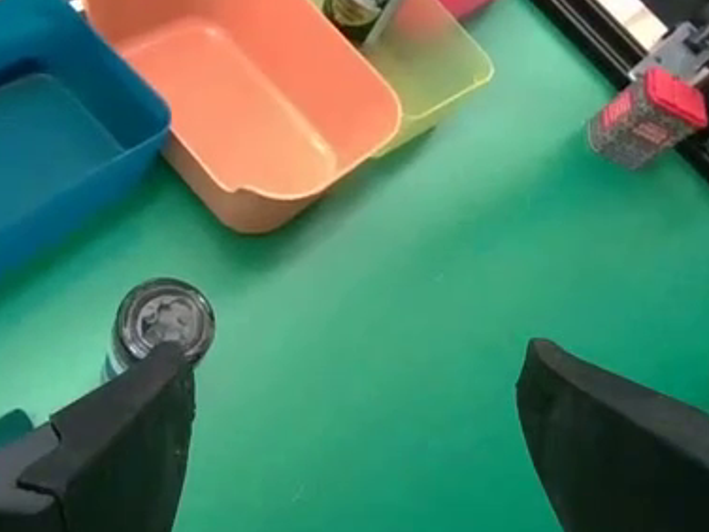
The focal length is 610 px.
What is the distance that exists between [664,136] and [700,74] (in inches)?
4.06

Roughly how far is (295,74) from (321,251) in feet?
0.458

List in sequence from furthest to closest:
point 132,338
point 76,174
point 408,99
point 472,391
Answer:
point 408,99 > point 472,391 > point 76,174 > point 132,338

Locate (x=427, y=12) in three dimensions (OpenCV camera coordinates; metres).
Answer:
(0.059, -0.213, 0.520)

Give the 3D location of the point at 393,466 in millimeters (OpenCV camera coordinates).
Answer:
(24, 132, 404)

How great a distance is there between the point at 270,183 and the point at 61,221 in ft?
0.511

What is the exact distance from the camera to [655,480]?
0.074m

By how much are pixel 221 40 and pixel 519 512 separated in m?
0.419

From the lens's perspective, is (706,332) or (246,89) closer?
(246,89)

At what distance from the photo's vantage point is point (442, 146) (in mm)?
553

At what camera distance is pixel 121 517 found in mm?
71

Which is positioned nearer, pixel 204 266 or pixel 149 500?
pixel 149 500

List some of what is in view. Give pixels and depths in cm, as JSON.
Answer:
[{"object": "dark-lidded jar", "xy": [159, 323], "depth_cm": 26.9}]

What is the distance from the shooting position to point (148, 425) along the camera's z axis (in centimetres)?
7.8

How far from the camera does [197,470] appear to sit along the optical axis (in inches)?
13.77

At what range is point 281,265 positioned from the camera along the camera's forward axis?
1.420ft

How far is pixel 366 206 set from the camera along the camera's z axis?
48.8cm

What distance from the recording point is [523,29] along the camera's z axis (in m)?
0.687
